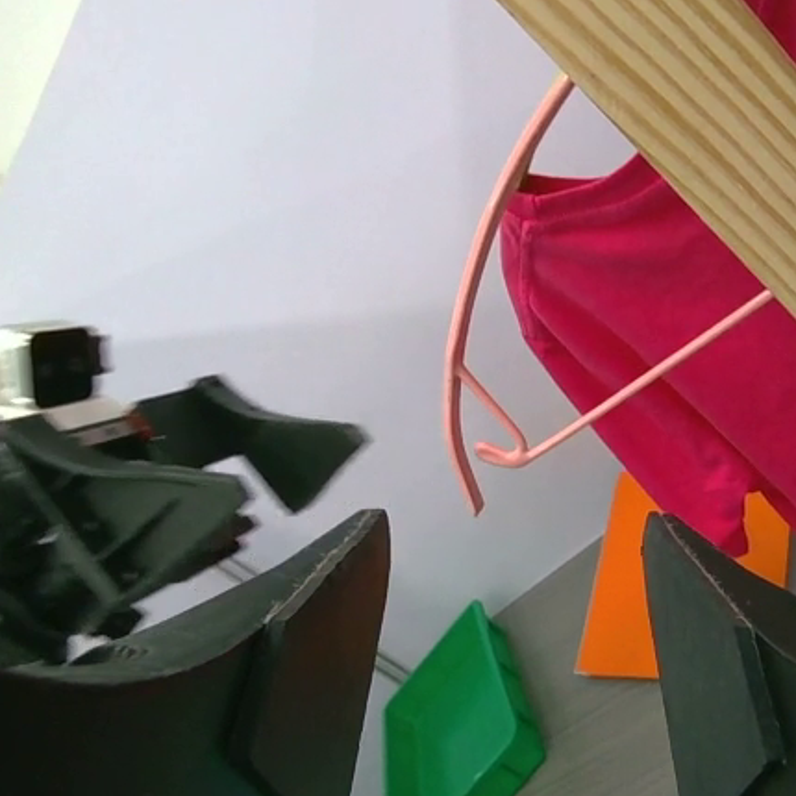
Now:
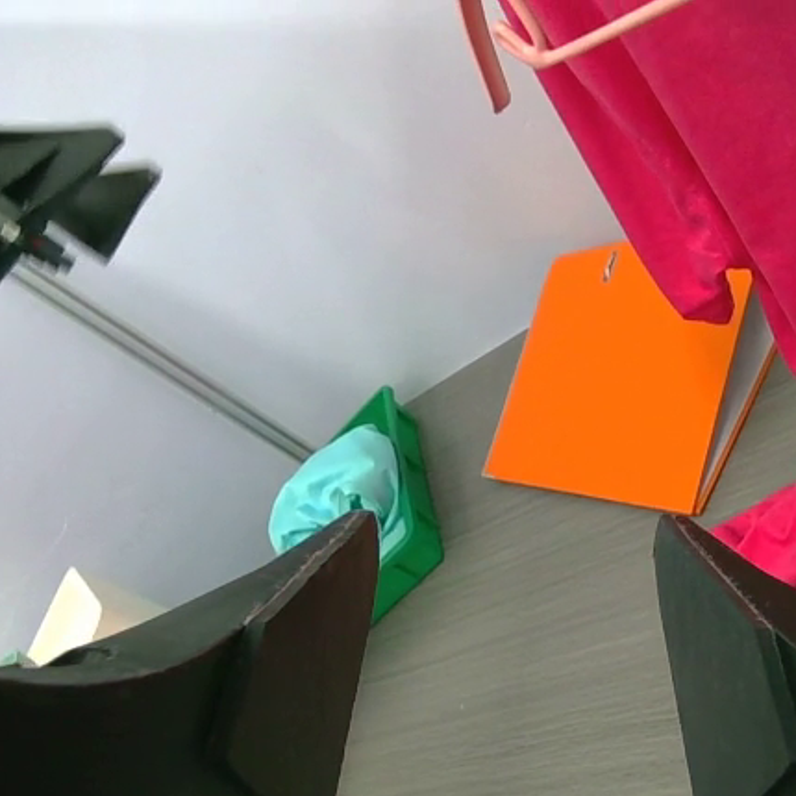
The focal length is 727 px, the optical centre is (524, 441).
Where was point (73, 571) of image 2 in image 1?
hidden
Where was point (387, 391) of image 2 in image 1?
[477, 605]
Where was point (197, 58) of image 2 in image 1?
[321, 344]
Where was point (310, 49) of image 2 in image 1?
[409, 329]
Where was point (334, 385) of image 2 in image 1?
[426, 605]
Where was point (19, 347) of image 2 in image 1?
hidden
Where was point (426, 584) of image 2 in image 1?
[531, 785]
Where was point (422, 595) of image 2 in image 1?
out of view
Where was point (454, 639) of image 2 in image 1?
out of view
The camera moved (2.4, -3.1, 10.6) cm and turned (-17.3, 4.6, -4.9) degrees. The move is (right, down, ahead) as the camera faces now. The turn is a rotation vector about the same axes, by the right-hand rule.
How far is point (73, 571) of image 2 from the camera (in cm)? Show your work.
Same point in image 1: hidden, so can't triangulate
Depth: about 81.5 cm
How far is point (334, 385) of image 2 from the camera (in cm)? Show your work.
Same point in image 1: (426, 605)
Lens distortion: small
With the camera's turn undone = (426, 605) rotated by (17.3, -4.6, 4.9) degrees = (364, 372)
Shift in x = 364 - 334 = 30 px
Pixels from centre = 364 - 524 = -160 px
Depth = (focal length * move right - pixels from centre * move ahead) / shift = (727 * 2.4 - (-160) * 10.6) / 30 = (1744.8 - (-1696)) / 30 = 3440.8 / 30 = 114.7 cm
